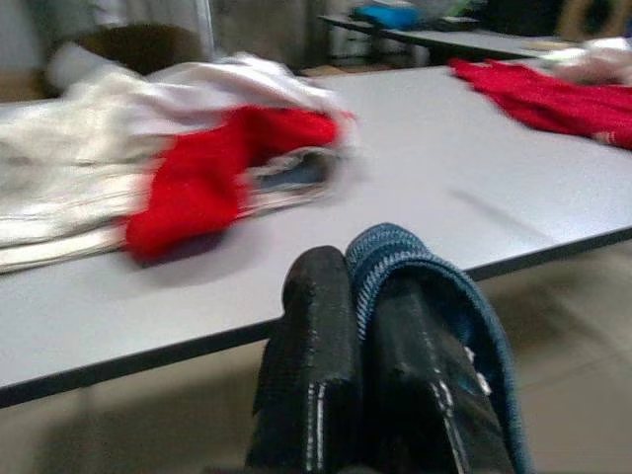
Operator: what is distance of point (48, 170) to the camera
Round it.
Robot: Approximately 14 in.
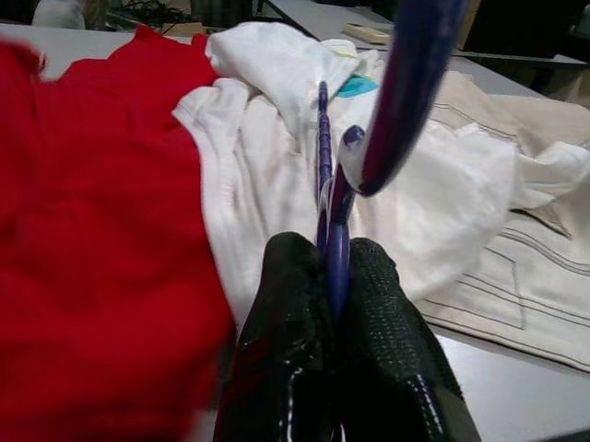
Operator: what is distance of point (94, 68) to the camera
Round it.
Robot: Approximately 13 in.
